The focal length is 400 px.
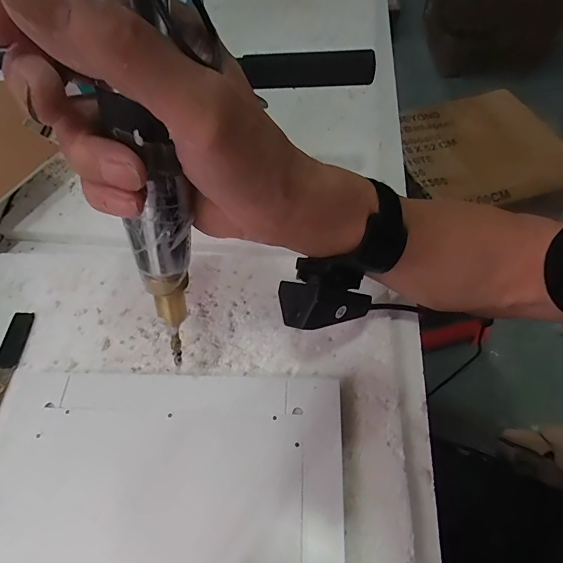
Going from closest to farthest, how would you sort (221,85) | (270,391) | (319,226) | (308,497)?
1. (221,85)
2. (319,226)
3. (308,497)
4. (270,391)

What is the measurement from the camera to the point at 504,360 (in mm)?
1049

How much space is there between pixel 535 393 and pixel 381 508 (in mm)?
996

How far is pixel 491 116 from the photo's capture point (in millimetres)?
755

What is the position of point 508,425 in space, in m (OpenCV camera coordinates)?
(0.637, 0.404, 1.119)

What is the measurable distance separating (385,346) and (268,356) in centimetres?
9.9

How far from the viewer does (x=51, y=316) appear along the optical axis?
36.2 centimetres

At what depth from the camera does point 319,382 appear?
12.06 inches

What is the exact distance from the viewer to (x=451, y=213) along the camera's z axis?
294 mm

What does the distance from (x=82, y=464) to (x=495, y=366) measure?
1067 millimetres

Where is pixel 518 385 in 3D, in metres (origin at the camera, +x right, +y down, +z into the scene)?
(0.635, 0.277, 1.067)

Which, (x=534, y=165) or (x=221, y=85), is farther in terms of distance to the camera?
(x=534, y=165)

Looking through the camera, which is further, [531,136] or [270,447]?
[531,136]

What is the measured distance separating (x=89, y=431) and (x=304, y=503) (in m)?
0.17

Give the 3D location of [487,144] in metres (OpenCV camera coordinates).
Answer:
(0.383, -0.254, 0.739)

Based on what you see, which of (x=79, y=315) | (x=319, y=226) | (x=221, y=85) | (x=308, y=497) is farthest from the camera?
(x=79, y=315)

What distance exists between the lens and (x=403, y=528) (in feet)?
0.89

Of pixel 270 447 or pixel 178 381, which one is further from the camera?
pixel 178 381

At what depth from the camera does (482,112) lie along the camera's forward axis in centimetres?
75.6

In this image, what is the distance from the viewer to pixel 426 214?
0.29 metres

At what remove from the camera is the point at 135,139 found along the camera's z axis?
0.16 m

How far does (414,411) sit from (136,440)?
21.5cm

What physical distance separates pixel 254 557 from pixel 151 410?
123 millimetres
